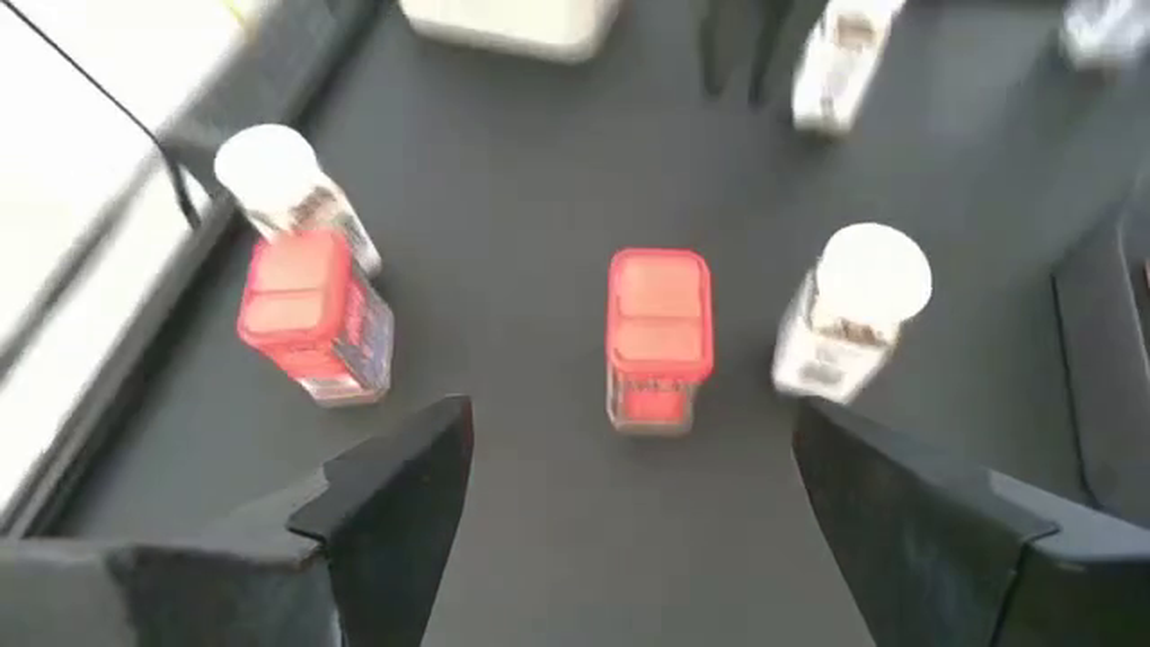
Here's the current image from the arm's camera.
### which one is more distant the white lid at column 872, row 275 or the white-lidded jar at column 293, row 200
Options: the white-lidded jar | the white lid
the white-lidded jar

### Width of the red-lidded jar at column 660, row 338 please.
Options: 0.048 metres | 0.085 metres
0.048 metres

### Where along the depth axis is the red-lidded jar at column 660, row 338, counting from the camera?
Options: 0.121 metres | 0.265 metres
0.265 metres

